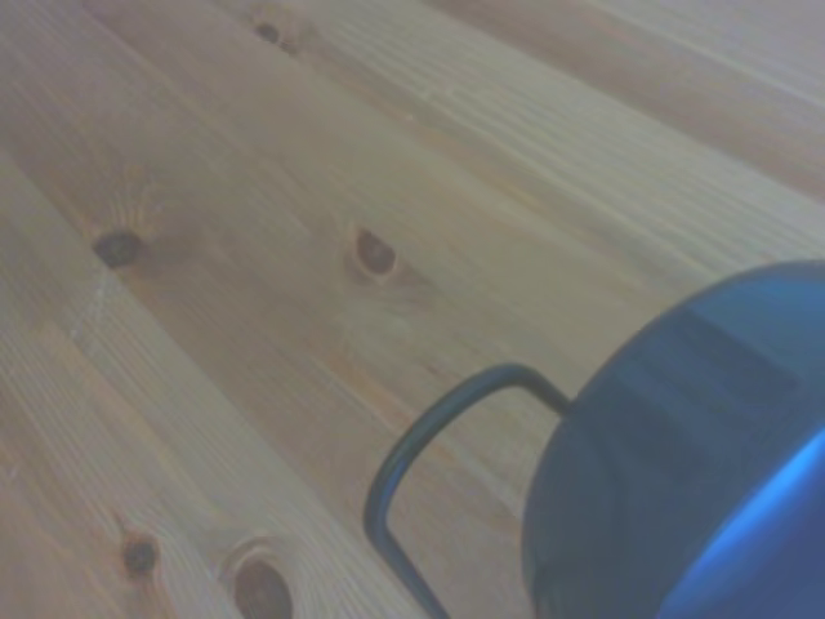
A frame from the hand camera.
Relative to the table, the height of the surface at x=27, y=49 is 0.000 meters.
